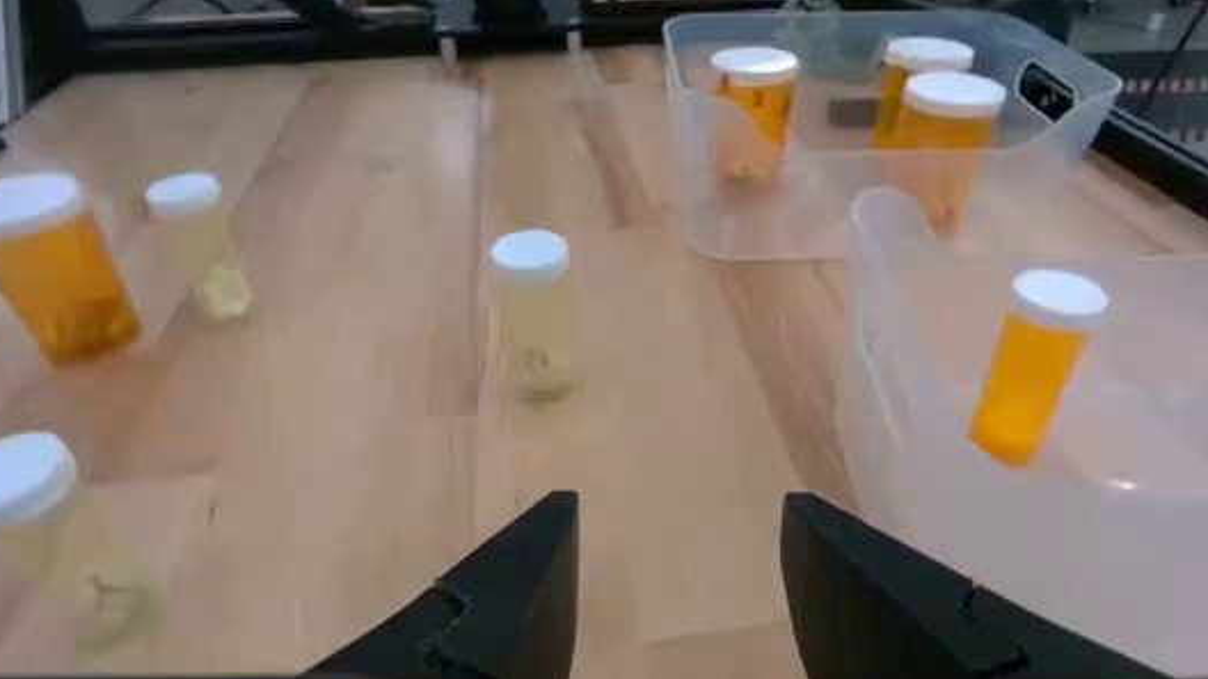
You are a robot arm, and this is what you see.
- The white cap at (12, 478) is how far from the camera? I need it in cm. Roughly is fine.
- 17cm.
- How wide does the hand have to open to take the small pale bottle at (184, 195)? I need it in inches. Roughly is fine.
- 1in.
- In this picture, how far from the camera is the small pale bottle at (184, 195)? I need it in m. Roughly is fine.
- 0.29m.
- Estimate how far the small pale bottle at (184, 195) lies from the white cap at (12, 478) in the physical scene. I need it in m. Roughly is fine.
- 0.16m.
